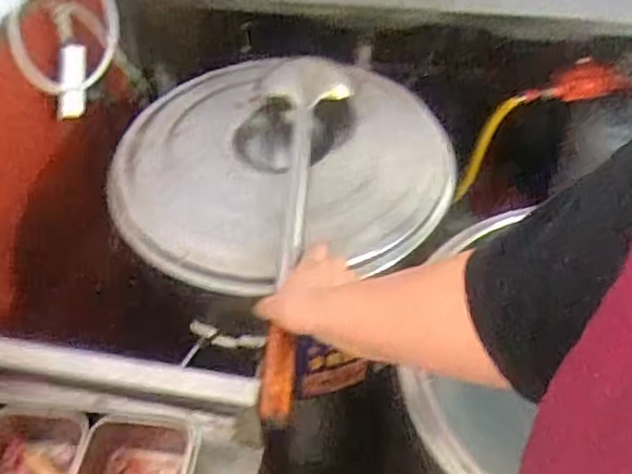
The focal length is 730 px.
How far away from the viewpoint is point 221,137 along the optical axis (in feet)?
3.08

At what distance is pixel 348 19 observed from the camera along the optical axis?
4.235 feet

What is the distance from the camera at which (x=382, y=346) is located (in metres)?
0.58

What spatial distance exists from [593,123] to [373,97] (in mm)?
646

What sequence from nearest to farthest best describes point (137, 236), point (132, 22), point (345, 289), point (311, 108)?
point (345, 289)
point (137, 236)
point (311, 108)
point (132, 22)

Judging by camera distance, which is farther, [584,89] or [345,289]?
[584,89]

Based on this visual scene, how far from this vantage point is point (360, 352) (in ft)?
2.04

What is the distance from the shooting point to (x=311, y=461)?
4.072 ft

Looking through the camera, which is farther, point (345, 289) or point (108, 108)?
point (108, 108)

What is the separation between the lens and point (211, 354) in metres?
0.90

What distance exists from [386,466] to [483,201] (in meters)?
0.55

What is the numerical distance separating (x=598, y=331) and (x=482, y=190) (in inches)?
47.70

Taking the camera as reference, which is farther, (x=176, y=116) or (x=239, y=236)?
(x=176, y=116)

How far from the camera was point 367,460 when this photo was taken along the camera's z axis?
1305 mm

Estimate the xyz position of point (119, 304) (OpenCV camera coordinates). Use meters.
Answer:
(-0.305, 0.105, 1.122)

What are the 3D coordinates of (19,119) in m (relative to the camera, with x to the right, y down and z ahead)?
(-0.397, -0.158, 0.967)

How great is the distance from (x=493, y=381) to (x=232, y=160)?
20.22 inches

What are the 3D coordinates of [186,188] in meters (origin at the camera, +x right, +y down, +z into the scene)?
(-0.156, -0.058, 0.872)

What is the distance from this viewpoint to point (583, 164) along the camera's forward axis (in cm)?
145.4

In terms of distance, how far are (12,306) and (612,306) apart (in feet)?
3.21

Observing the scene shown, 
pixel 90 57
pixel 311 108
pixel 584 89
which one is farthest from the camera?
pixel 584 89

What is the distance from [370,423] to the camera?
1.29 m

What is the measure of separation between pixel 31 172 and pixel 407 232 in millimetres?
555
